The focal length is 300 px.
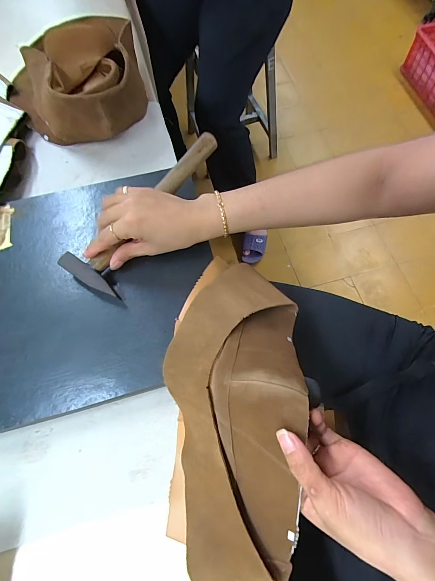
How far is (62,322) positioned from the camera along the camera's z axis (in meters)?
0.364

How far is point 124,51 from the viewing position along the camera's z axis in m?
0.502

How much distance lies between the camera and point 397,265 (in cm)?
119.4

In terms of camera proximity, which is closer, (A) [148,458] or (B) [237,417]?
(B) [237,417]

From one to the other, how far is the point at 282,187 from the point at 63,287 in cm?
28.8

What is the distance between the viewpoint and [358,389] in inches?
17.49

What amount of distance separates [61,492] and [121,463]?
64mm

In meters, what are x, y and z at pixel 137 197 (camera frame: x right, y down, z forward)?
(-0.087, -0.101, 0.340)

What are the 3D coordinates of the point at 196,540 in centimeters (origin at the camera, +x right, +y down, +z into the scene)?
(-1.8, 22.8, 26.9)

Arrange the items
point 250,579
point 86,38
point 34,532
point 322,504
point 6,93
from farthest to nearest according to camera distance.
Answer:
point 6,93
point 86,38
point 34,532
point 250,579
point 322,504

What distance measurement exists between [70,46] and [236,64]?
2.271 feet

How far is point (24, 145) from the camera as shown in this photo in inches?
19.87

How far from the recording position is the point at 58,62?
492 mm

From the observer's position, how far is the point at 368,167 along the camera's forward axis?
0.319 metres

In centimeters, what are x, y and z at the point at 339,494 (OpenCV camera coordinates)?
(8.9, 14.9, 21.2)

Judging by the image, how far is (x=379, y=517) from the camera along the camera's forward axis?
203 mm

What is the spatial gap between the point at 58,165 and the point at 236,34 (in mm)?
749

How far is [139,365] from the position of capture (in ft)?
1.111

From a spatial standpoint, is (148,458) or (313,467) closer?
(313,467)

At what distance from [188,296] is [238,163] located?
781 mm

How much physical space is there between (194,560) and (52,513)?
0.489 feet

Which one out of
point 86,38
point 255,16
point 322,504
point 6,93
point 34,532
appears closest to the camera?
point 322,504

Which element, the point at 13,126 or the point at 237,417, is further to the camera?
the point at 13,126
